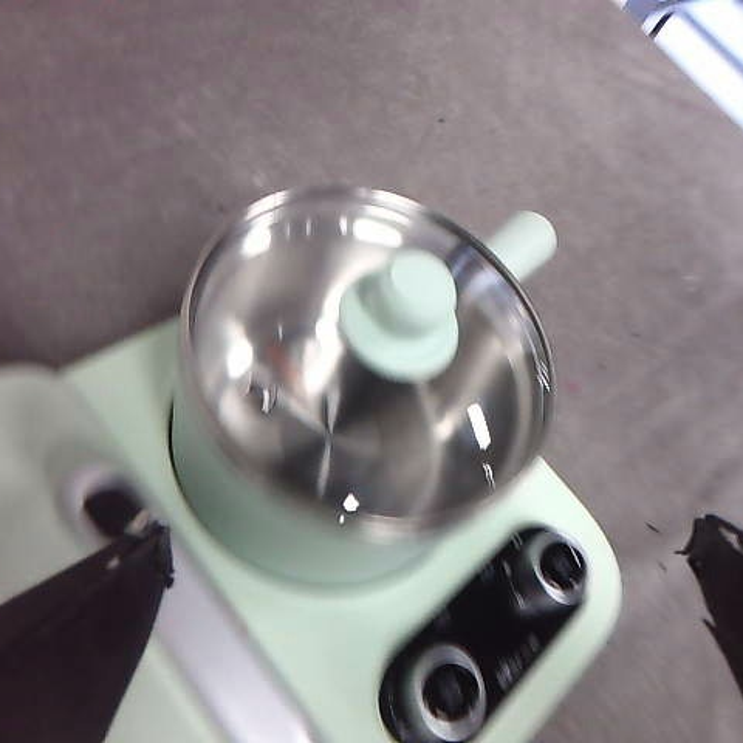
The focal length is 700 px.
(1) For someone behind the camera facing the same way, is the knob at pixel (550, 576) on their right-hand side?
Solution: Yes
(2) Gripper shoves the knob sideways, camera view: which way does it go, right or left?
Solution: Right
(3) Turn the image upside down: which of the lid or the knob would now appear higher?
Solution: The knob
